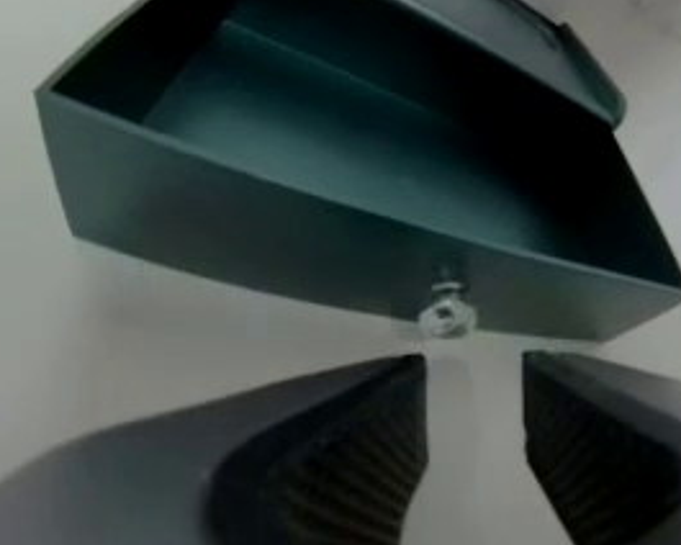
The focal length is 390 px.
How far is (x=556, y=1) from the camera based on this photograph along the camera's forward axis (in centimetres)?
23.4

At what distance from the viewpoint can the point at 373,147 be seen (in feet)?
0.694

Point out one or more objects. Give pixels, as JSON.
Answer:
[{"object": "small metal knob", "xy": [448, 309]}]

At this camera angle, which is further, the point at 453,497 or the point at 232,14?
the point at 232,14

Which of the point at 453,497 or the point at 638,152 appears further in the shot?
the point at 638,152

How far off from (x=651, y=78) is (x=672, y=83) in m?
0.031

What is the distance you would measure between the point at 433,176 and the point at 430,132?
0.118ft

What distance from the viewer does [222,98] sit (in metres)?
0.186

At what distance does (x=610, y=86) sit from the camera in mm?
187

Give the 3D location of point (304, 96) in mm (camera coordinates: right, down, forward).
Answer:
(-24, -95, 206)

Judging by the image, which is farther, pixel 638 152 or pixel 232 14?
pixel 638 152

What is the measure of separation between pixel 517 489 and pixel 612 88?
9.45 inches

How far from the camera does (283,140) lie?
192 mm

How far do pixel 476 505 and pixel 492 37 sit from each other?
233mm

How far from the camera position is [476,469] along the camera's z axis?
0.164m

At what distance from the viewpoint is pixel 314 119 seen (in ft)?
0.669

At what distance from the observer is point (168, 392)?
0.143m

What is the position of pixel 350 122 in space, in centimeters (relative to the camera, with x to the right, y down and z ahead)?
(0.3, -8.4, 21.2)
